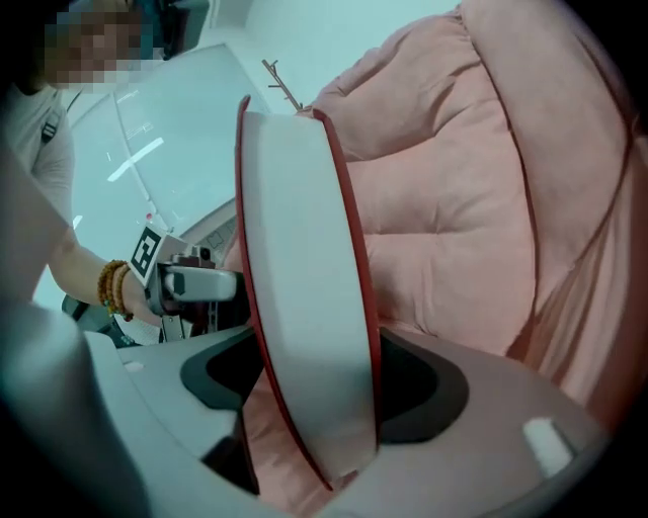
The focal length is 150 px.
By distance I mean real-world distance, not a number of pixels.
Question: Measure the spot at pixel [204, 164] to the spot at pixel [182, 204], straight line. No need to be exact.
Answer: approx. 32 centimeters

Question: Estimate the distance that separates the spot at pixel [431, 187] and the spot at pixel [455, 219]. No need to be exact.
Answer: approx. 6 centimeters

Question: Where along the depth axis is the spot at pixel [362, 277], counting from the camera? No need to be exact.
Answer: approx. 7 centimeters

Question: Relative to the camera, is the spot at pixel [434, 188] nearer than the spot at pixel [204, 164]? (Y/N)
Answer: Y

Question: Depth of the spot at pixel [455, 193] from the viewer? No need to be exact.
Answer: approx. 15 centimeters

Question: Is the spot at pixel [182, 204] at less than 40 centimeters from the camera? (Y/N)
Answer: N

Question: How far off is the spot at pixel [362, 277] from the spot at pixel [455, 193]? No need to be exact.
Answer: approx. 19 centimeters

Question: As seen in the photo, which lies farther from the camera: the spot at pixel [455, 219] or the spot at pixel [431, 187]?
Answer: the spot at pixel [431, 187]

